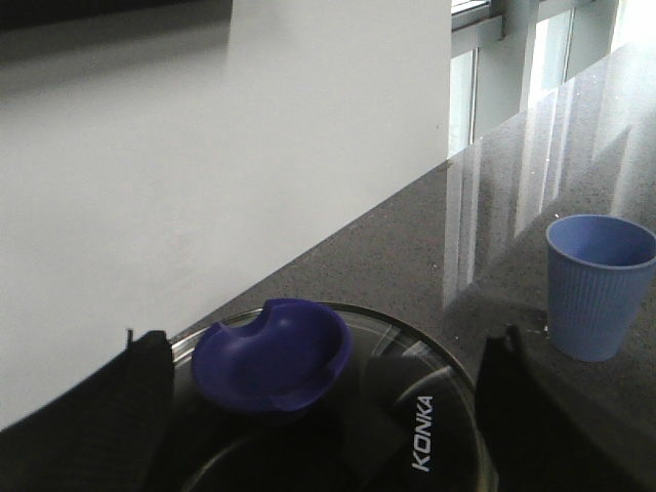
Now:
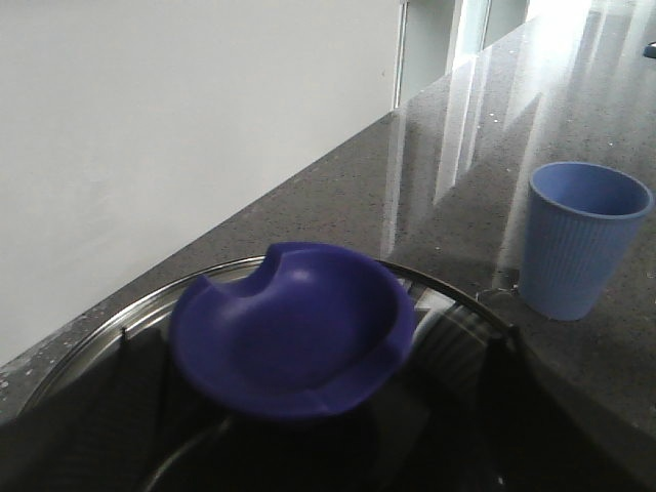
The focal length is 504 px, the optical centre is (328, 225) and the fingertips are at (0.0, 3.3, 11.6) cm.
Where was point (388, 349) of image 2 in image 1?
[328, 371]
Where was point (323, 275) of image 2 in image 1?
[299, 322]
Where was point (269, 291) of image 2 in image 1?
[262, 333]
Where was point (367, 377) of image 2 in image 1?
[313, 389]
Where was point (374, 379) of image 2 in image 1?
[318, 391]
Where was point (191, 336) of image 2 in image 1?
[205, 363]
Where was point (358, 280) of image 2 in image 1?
[321, 327]
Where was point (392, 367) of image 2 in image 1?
[328, 383]
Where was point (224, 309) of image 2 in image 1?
[230, 345]
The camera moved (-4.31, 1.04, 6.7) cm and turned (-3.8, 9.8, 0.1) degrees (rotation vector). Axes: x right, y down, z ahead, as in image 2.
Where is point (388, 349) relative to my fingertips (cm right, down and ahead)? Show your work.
Match in image 1: (328, 371)
Lens distortion: small
With the camera's turn undone = (328, 371) rotated by (3.8, -9.8, -0.1) degrees = (242, 337)
Shift in x = 242 - 388 = -146 px
Pixels from centre = 242 - 328 = -86 px
Depth = (focal length * move right - pixels from centre * move ahead) / shift = (504 * (-4.31) - (-86) * 6.7) / (-146) = (-2172.24 - (-576.2)) / (-146) = -1596.04 / (-146) = 10.9 cm
Right of the camera = (x - centre x) * depth / focal length = (388 - 328) * 10.9 / 504 = 1.3 cm
Down from the camera = (y - centre y) * depth / focal length = (349 - 225) * 10.9 / 504 = 2.7 cm
From the fingertips = (right, down, depth) - fingertips = (1.3, 2.7, 10.9) - (0.0, 3.3, 11.6) = (1.3, -0.6, -0.7) cm
Between the fingers? yes
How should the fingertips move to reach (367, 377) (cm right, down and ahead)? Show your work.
Match in image 1: (313, 389)
Lens distortion: small
With the camera's turn undone = (313, 389) rotated by (3.8, -9.8, -0.1) degrees = (227, 356)
Shift in x = 227 - 367 = -140 px
Pixels from centre = 227 - 328 = -101 px
Depth = (focal length * move right - pixels from centre * move ahead) / shift = (504 * (-4.31) - (-101) * 6.7) / (-140) = (-2172.24 - (-676.7)) / (-140) = -1495.54 / (-140) = 10.7 cm
Right of the camera = (x - centre x) * depth / focal length = (367 - 328) * 10.7 / 504 = 0.8 cm
Down from the camera = (y - centre y) * depth / focal length = (377 - 225) * 10.7 / 504 = 3.2 cm
From the fingertips = (right, down, depth) - fingertips = (0.8, 3.2, 10.7) - (0.0, 3.3, 11.6) = (0.8, -0.1, -0.9) cm
Between the fingers? yes
